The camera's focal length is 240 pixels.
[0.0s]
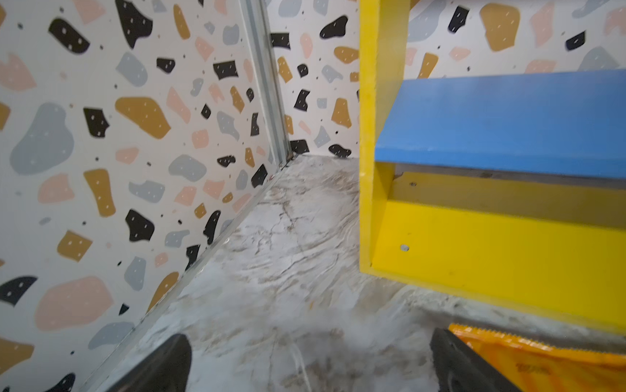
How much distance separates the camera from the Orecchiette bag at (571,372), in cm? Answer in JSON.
{"estimate_cm": 13.7}

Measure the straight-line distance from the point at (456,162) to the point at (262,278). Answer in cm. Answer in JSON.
{"estimate_cm": 22.3}

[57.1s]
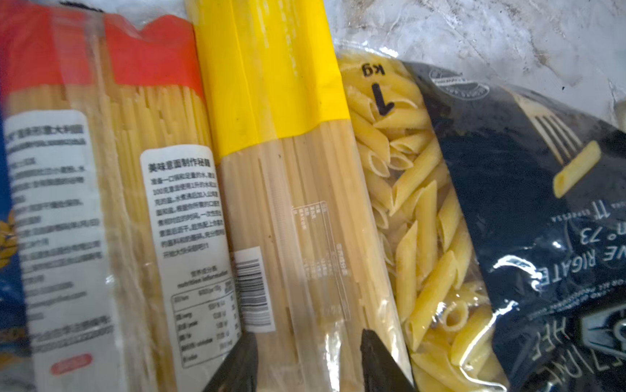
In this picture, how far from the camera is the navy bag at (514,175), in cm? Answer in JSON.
{"estimate_cm": 13.6}

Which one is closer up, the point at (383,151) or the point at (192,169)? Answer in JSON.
{"estimate": "point at (192,169)"}

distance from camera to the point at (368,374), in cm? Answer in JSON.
{"estimate_cm": 7.8}

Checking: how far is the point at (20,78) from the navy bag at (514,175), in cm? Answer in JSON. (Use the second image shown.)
{"estimate_cm": 23.6}

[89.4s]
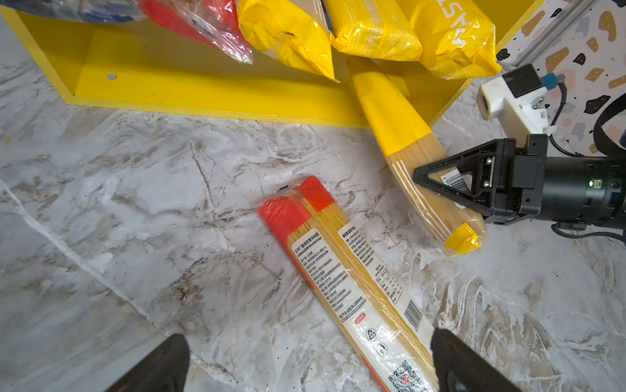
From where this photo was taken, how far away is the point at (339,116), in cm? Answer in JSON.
{"estimate_cm": 38.4}

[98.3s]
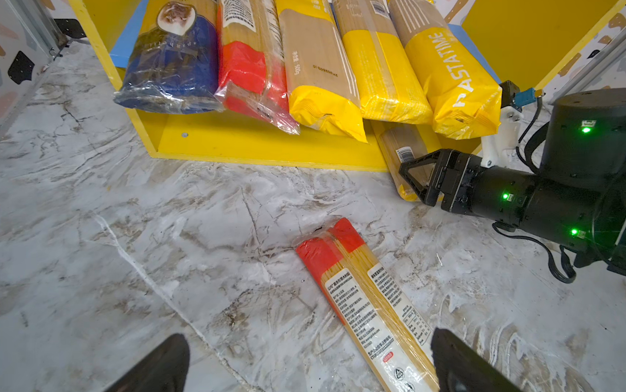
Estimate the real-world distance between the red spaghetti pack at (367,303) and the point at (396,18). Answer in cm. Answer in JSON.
{"estimate_cm": 37.1}

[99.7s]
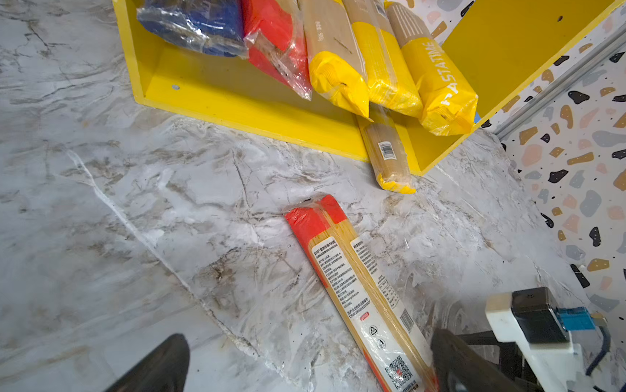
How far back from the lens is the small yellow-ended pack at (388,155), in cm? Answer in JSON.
{"estimate_cm": 42.6}

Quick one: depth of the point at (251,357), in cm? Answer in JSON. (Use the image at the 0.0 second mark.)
{"estimate_cm": 21.3}

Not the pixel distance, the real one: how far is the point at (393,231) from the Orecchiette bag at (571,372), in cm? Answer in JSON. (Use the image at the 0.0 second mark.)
{"estimate_cm": 17.6}

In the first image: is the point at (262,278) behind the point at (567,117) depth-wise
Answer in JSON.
{"estimate": true}

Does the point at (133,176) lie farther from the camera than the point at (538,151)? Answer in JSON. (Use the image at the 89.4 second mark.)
{"estimate": true}

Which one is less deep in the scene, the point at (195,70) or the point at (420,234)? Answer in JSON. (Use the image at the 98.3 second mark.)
{"estimate": "point at (195,70)"}

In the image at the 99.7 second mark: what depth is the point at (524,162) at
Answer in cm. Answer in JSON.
{"estimate_cm": 75.8}

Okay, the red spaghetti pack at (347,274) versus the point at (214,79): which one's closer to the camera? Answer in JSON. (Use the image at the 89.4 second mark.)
{"estimate": "red spaghetti pack at (347,274)"}

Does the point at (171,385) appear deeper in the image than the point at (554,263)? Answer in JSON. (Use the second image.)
{"estimate": false}

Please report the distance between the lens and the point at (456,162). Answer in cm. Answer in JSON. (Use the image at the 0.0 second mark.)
{"estimate_cm": 17.0}

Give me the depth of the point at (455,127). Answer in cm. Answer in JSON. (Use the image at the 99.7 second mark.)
{"estimate_cm": 31.0}

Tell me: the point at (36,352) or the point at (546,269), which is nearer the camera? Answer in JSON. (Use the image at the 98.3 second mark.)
{"estimate": "point at (36,352)"}

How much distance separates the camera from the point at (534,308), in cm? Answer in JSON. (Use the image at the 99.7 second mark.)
{"estimate_cm": 18.4}

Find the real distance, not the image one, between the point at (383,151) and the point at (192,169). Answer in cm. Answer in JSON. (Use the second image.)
{"estimate_cm": 10.4}

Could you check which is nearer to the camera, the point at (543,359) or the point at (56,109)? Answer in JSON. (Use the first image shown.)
{"estimate": "point at (543,359)"}

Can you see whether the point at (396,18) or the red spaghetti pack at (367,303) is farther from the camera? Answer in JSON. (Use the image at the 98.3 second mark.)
{"estimate": "point at (396,18)"}

